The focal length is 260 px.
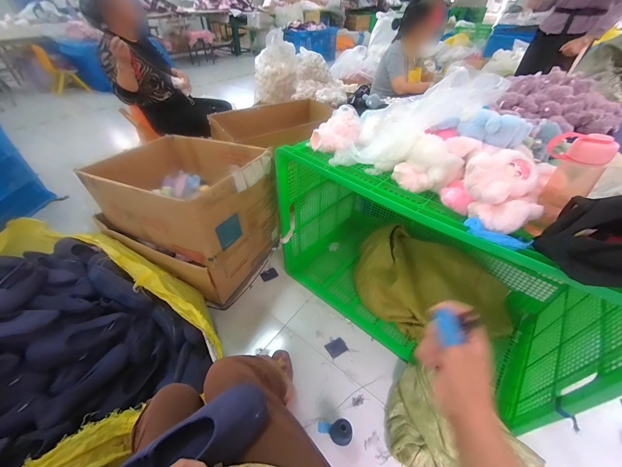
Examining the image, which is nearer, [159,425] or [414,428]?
[159,425]

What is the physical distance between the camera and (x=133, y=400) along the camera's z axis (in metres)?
0.835

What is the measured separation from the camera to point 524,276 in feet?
3.567

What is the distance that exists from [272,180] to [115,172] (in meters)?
0.875

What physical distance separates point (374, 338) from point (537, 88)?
1.602m

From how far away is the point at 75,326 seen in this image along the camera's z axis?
847 millimetres

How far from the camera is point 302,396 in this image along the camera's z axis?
94.0cm

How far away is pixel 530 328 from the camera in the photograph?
1.098 m

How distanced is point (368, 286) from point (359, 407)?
0.463m

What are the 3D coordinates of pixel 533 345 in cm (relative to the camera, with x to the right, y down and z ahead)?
(85.3, 42.8, 100.0)

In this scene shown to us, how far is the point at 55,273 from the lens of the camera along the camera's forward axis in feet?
3.175

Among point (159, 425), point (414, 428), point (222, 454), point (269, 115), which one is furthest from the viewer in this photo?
point (269, 115)

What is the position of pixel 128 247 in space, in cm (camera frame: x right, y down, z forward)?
(-79.7, 6.3, 114.0)

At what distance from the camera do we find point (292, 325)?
44.87 inches

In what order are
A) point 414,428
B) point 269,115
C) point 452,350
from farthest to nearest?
point 269,115 > point 414,428 > point 452,350

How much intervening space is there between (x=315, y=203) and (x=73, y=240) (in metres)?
1.027

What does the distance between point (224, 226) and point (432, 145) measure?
2.391 ft

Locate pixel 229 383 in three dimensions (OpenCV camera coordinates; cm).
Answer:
(-17.1, 31.1, 54.4)

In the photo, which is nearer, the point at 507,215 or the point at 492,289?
the point at 507,215

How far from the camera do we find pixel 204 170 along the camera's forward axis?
4.857ft

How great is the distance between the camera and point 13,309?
0.797 metres

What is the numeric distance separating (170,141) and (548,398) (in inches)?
73.19

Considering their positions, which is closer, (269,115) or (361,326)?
(361,326)
